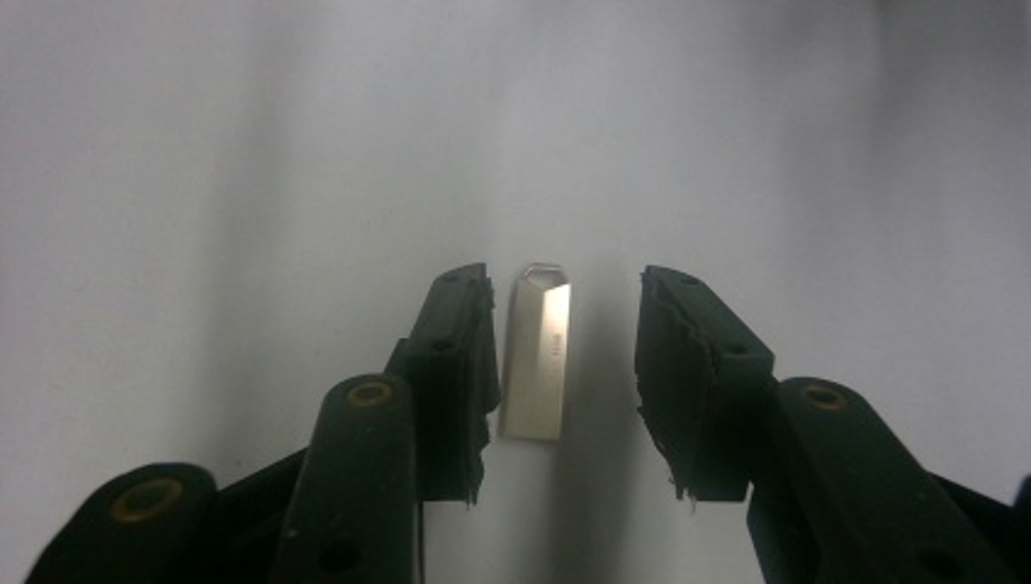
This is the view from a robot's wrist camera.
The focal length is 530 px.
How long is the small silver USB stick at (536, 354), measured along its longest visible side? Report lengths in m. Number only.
0.039
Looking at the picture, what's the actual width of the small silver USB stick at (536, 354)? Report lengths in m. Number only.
0.013
